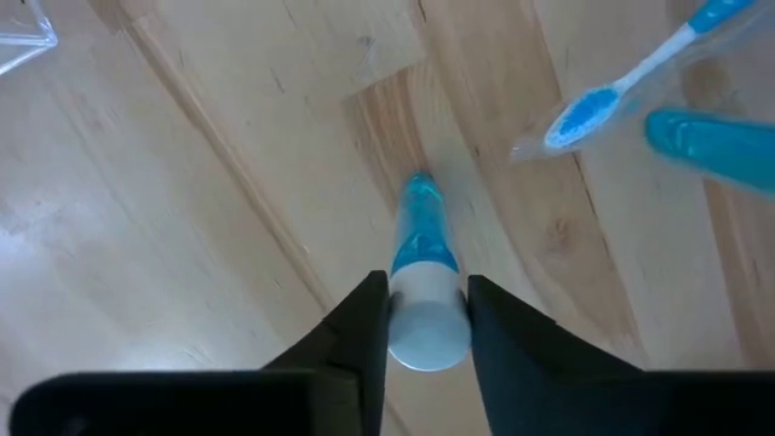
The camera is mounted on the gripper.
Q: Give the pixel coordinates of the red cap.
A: Not in frame
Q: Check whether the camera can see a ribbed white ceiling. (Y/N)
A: N
